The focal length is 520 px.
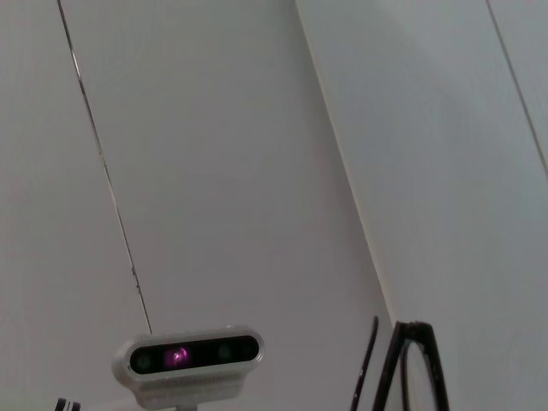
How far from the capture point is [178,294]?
2.487 ft

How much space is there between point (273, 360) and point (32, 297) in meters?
0.354

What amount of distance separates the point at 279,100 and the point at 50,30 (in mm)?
344

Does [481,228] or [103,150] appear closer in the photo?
[481,228]

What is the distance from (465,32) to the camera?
45.6cm

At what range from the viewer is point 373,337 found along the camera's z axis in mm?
847

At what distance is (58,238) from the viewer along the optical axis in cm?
71.7

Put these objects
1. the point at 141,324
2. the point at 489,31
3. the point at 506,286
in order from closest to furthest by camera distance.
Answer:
the point at 489,31 → the point at 506,286 → the point at 141,324

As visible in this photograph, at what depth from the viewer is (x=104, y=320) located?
726mm

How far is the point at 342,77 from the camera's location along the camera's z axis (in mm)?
678

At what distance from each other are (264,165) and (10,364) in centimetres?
44.4

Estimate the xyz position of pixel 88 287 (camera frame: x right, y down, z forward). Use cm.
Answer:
(-26.4, 11.1, 72.3)

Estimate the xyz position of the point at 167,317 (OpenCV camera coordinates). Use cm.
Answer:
(-16.2, 15.9, 75.1)

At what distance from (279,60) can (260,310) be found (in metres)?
0.394

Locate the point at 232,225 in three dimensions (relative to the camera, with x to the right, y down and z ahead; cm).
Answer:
(-7.2, 2.9, 78.9)

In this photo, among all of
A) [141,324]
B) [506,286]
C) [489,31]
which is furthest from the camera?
[141,324]

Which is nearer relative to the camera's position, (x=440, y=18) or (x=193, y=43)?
(x=440, y=18)

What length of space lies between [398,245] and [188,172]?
0.327 meters

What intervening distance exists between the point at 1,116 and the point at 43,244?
183mm

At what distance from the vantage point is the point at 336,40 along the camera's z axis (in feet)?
2.157

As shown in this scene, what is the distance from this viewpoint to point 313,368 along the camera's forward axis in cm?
81.3

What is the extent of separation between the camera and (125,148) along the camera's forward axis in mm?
753

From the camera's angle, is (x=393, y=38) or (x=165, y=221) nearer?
(x=393, y=38)
